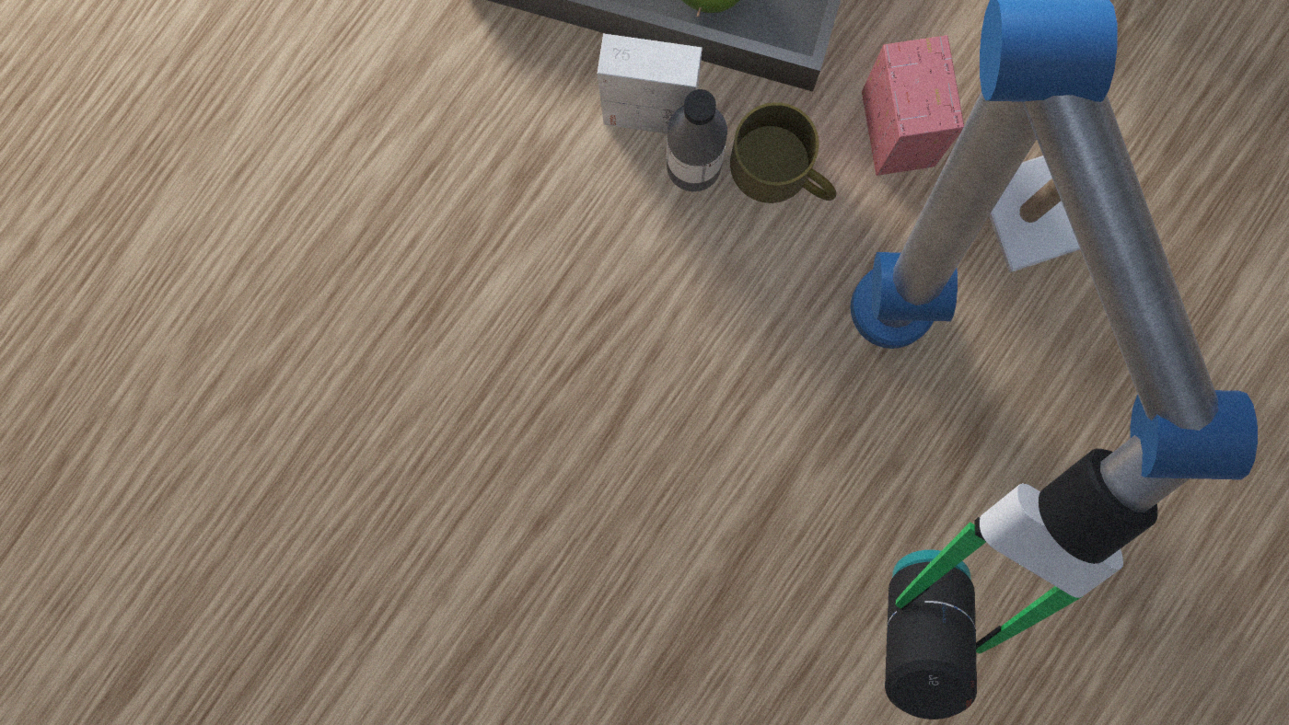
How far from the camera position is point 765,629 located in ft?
5.18

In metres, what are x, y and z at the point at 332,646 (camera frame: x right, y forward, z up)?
(-0.328, 1.582, -0.299)

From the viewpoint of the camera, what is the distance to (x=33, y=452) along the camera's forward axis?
1.61m

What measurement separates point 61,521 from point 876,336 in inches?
34.88

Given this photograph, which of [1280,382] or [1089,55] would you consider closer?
[1089,55]

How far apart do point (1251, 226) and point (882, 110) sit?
435mm

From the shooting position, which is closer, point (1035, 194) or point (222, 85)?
point (1035, 194)

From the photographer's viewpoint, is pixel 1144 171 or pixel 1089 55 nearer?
pixel 1089 55

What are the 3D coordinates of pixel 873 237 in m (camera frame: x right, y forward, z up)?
(0.248, 1.626, 0.135)

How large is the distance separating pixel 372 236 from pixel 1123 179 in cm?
87.8

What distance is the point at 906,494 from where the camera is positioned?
1595mm

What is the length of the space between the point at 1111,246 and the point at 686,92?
1.843 ft

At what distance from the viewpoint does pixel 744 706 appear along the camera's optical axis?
5.156ft

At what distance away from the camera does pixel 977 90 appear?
64.72 inches

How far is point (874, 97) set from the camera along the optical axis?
1.57 m

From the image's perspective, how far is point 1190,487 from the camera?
1594mm

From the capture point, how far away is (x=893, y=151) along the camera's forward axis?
5.021ft
